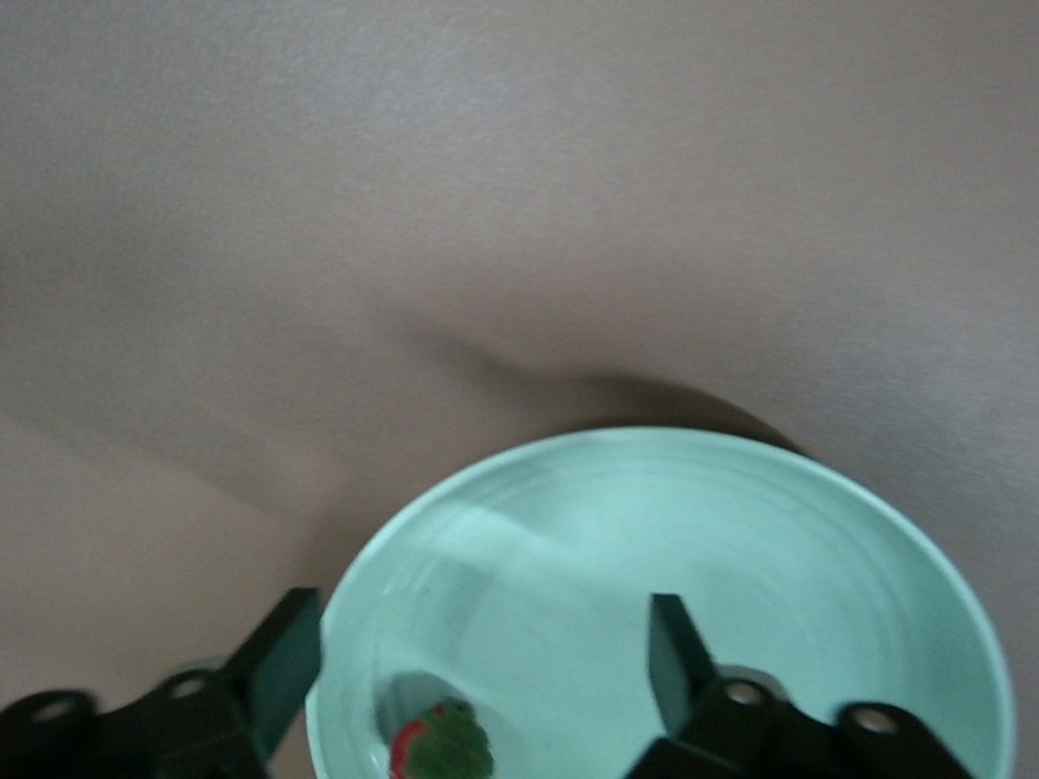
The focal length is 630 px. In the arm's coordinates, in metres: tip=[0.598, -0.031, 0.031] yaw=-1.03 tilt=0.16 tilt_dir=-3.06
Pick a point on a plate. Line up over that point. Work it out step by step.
Plate: at (499, 596)
Going straight down, the gripper lands at: (498, 573)
Offset right in the image ~ -0.001 m
Offset up in the image ~ -0.009 m
Image right, in the arm's axes = (cos(yaw), sin(yaw)) = (cos(-1.03), sin(-1.03)) = (0.515, -0.857)
Image up, in the arm's axes = (-sin(yaw), cos(yaw)) = (0.857, 0.515)
Move = offset right * image right + offset up * image up = -0.001 * (0.515, -0.857) + (-0.009) * (0.857, 0.515) = (-0.008, -0.004) m
Target = tip + move = (0.598, -0.031) + (-0.008, -0.004) = (0.590, -0.035) m
Distance to move = sqrt((-0.008)**2 + (-0.004)**2) = 0.009 m
Lined up before the move (within 0.02 m)? 0.009 < 0.02, so yes
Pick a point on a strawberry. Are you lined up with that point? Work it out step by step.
Strawberry: at (442, 745)
Going straight down, the gripper lands at: (498, 573)
Offset right in the image ~ -0.017 m
Offset up in the image ~ -0.050 m
Image right, in the arm's axes = (cos(yaw), sin(yaw)) = (cos(-1.03), sin(-1.03)) = (0.515, -0.857)
Image up, in the arm's axes = (-sin(yaw), cos(yaw)) = (0.857, 0.515)
Move = offset right * image right + offset up * image up = -0.017 * (0.515, -0.857) + (-0.050) * (0.857, 0.515) = (-0.052, -0.011) m
Target = tip + move = (0.598, -0.031) + (-0.052, -0.011) = (0.546, -0.042) m
Distance to move = sqrt((-0.052)**2 + (-0.011)**2) = 0.053 m
Lined up (within 0.02 m)? 0.053 >= 0.02, so no
